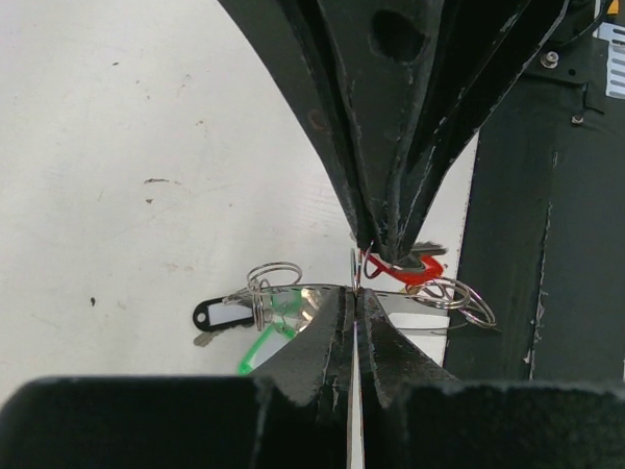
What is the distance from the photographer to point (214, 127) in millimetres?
360

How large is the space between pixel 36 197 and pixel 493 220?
0.34 metres

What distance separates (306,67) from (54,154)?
13.43 inches

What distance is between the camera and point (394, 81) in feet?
0.23

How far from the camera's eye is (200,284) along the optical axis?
0.33 meters

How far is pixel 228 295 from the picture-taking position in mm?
324

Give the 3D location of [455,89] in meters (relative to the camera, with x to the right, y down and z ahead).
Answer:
(0.032, -0.032, 0.098)

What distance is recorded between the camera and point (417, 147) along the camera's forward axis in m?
0.10

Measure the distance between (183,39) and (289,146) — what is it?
12.8 centimetres

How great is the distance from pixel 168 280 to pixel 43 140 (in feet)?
0.49

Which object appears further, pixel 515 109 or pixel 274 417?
pixel 515 109

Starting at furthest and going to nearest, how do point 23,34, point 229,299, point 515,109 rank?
point 23,34
point 515,109
point 229,299

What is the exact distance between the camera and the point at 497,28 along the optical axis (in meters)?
0.09

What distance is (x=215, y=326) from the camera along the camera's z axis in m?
0.32

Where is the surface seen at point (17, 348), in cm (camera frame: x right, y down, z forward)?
(-20.0, 7.8, 32.6)

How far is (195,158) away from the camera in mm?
354

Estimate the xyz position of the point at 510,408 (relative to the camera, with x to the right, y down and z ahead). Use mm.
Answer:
(14, 13, 31)

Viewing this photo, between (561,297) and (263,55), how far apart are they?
306 millimetres

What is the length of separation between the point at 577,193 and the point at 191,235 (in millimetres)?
295

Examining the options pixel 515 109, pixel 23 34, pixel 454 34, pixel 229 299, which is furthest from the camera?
pixel 23 34

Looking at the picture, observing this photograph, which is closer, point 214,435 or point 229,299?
point 214,435

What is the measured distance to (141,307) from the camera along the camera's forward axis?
1.077ft

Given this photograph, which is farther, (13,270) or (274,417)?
(13,270)
